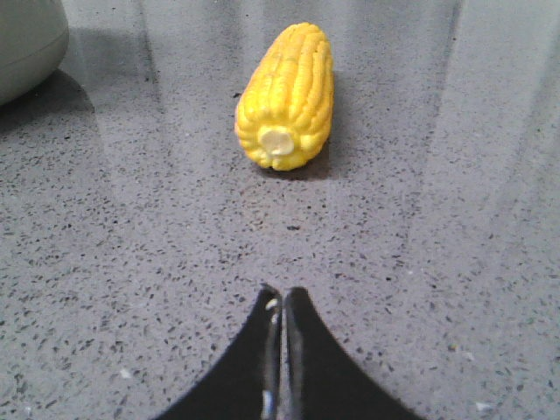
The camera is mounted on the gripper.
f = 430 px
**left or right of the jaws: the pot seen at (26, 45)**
Left.

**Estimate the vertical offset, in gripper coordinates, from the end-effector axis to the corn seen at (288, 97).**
Up: 4.4cm.

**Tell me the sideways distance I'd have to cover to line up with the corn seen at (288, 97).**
Right: 0.3cm.

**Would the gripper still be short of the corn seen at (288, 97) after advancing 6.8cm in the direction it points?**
Yes.

